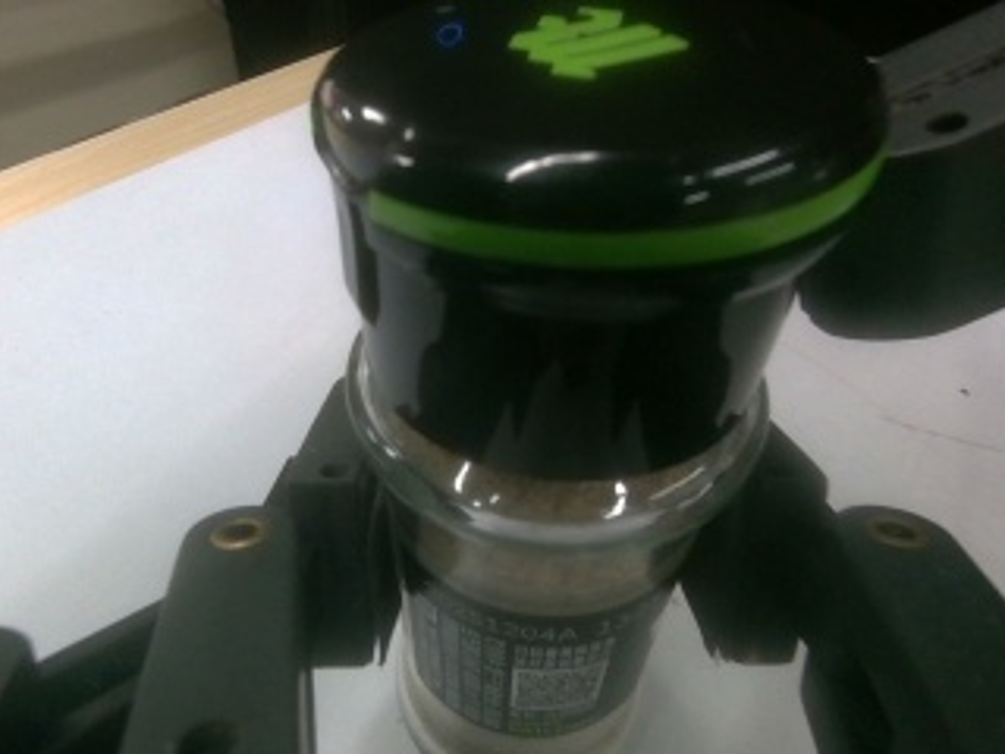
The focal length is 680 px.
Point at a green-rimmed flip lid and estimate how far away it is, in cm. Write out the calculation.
Location: (648, 133)
Endpoints: (315, 133), (884, 133)
Apparent size = 884 − 315 = 569 px
Actual size ≈ 3.7 cm
Distance from the camera = focal length × actual size ÷ apparent size = 680 × 3.7 ÷ 569 = 4.4 cm
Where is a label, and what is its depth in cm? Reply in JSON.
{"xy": [532, 673], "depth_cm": 7.1}
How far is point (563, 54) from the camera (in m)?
0.05
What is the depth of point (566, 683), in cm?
7.3
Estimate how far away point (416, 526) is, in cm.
6.5
